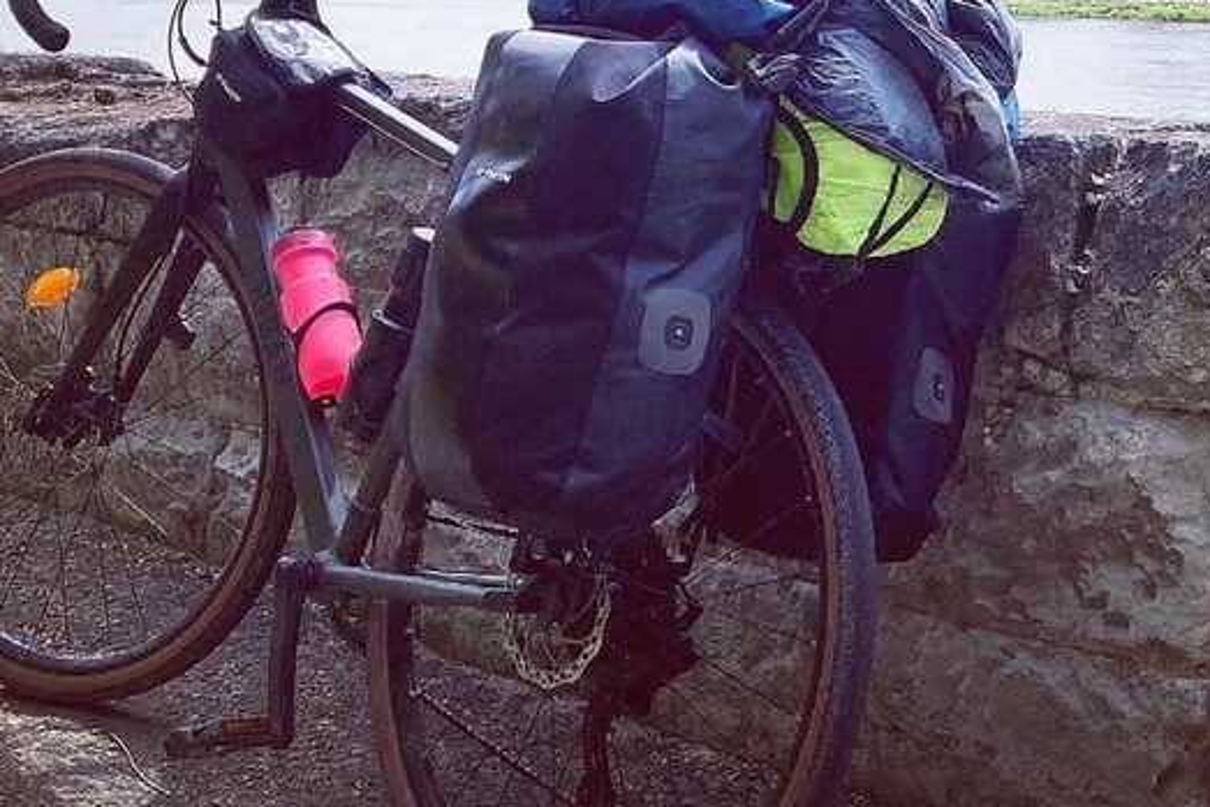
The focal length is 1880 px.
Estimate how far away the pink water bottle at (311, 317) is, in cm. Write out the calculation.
Opposite edges: (291, 228), (339, 399)
Real size ~ 23.6 cm
Size in pixels = sqrt((339 - 291)**2 + (399 - 228)**2) = 178 px
Depth = focal length * real size / size in pixels = 1880 * 23.6 / 178 = 249.3 cm
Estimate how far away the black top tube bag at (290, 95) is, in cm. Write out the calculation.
Opposite edges: (212, 41), (364, 132)
Real size ~ 23.3 cm
Size in pixels = sqrt((364 - 212)**2 + (132 - 41)**2) = 177 px
Depth = focal length * real size / size in pixels = 1880 * 23.3 / 177 = 247.5 cm
